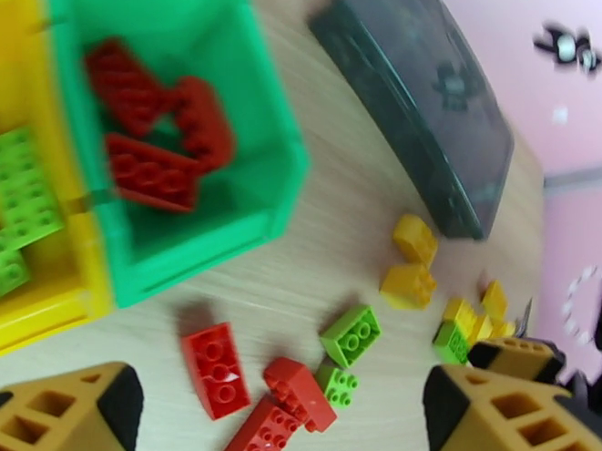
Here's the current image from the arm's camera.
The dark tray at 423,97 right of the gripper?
Yes.
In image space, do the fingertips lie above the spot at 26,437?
Yes.
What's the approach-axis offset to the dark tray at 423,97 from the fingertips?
Approx. 0.277m.
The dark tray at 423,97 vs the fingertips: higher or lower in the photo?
Higher.
